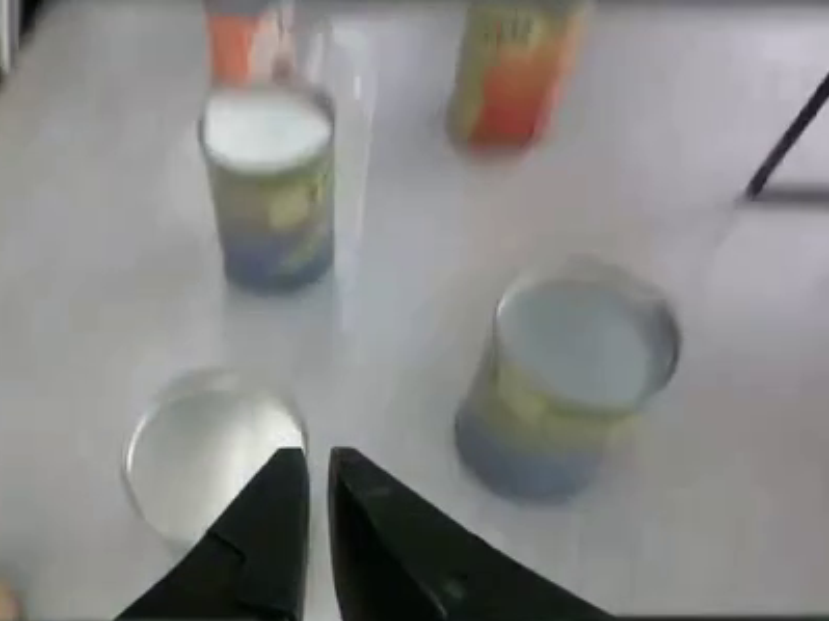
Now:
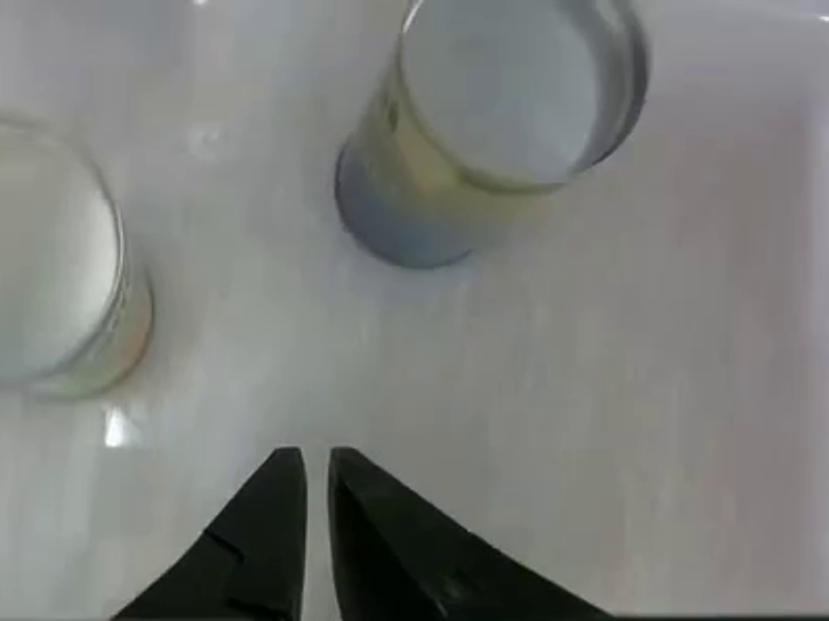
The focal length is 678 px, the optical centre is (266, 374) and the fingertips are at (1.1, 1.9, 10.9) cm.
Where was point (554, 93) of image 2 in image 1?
[612, 348]
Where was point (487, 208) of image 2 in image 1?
[576, 435]
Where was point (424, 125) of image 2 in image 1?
[516, 367]
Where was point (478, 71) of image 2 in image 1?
[553, 336]
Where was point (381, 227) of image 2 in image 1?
[496, 462]
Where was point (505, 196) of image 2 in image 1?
[587, 420]
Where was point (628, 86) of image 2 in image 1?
[665, 336]
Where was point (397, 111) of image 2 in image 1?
[497, 368]
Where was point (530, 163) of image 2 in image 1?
[603, 394]
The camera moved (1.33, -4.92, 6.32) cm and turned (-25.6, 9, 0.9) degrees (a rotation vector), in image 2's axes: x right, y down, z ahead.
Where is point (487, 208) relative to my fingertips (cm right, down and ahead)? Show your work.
Same point in image 1: (576, 435)
Lens distortion: small
Without the rotation = (576, 435) rotated by (25.6, -9, -0.9) degrees = (467, 122)
Shift in y = 122 - 208 = -86 px
Pixels from centre = 122 - 374 = -252 px
Depth = (focal length * move down - pixels from centre * move ahead) / shift = (678 * (-4.92) - (-252) * 6.32) / (-86) = (-3335.76 - (-1592.64)) / (-86) = -1743.12 / (-86) = 20.3 cm
Right of the camera = (x - centre x) * depth / focal length = (487 - 266) * 20.3 / 678 = 6.6 cm
Down from the camera = (y - centre y) * depth / focal length = (208 - 374) * 20.3 / 678 = -5.0 cm
Offset = (right, down, depth) - fingertips = (6.6, -5.0, 20.3) - (1.1, 1.9, 10.9) = (5.5, -6.9, 9.4) cm
Would closing now pinch that exact spot? no
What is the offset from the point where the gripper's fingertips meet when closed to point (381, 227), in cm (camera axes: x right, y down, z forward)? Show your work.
Same point in image 1: (496, 462)
Lens distortion: small
Without the rotation = (496, 462) rotated by (25.6, -9, -0.9) degrees = (387, 150)
Shift in y = 150 - 227 = -77 px
Pixels from centre = 150 - 374 = -224 px
Depth = (focal length * move down - pixels from centre * move ahead) / shift = (678 * (-4.92) - (-224) * 6.32) / (-77) = (-3335.76 - (-1415.68)) / (-77) = -1920.08 / (-77) = 24.9 cm
Right of the camera = (x - centre x) * depth / focal length = (381 - 266) * 24.9 / 678 = 4.2 cm
Down from the camera = (y - centre y) * depth / focal length = (227 - 374) * 24.9 / 678 = -5.4 cm
Offset = (right, down, depth) - fingertips = (4.2, -5.4, 24.9) - (1.1, 1.9, 10.9) = (3.1, -7.3, 14.0) cm
Would closing now pinch that exact spot? no
